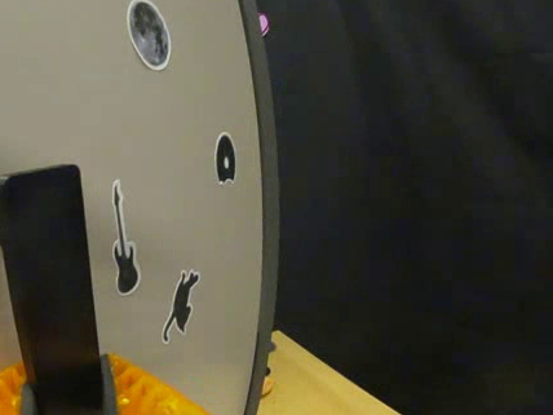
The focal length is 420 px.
**Question:** How far does the point at column 349, row 71 lie from the point of view of this shot?
**Answer:** The depth is 105.4cm.

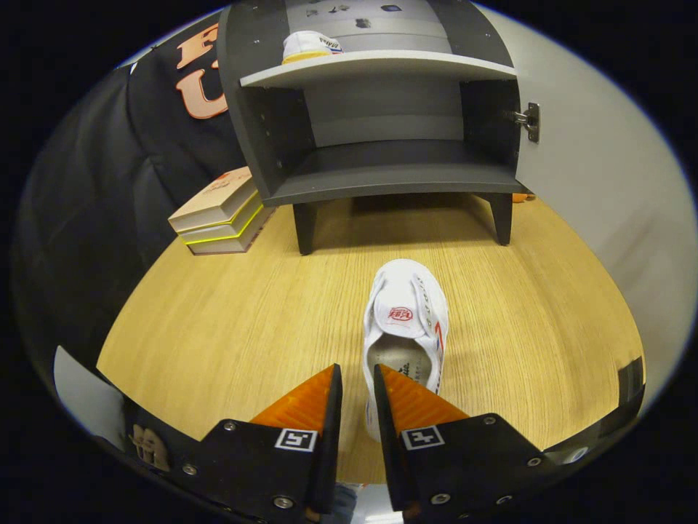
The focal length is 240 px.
**Question:** How far does the boxes at pixel column 219, row 215 lie from the point of view of this shot?
**Answer:** The depth is 36.8cm.

